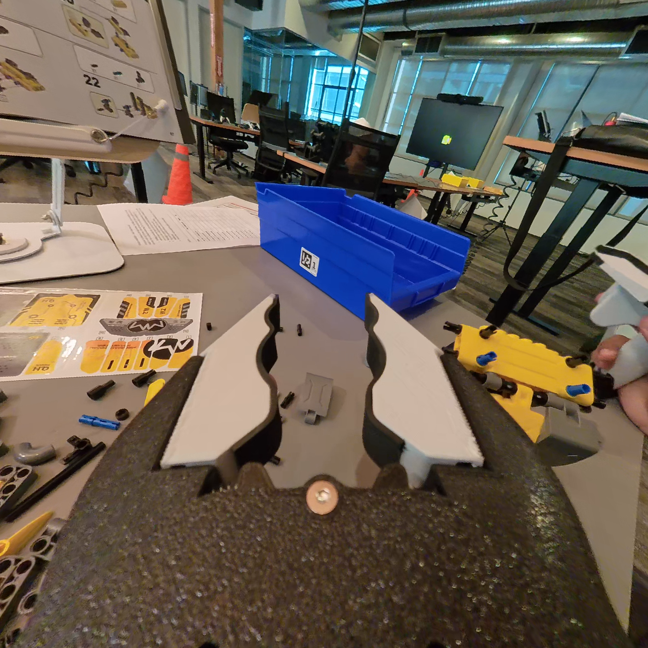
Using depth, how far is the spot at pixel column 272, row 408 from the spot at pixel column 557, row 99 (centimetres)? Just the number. 760.2
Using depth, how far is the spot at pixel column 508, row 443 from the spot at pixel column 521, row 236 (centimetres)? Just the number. 152.1
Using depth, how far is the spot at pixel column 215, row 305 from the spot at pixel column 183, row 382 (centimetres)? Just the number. 25.7
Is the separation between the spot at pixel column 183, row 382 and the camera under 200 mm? yes
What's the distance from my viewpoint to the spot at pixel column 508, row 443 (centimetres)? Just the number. 6.6
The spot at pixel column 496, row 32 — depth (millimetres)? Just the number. 4752
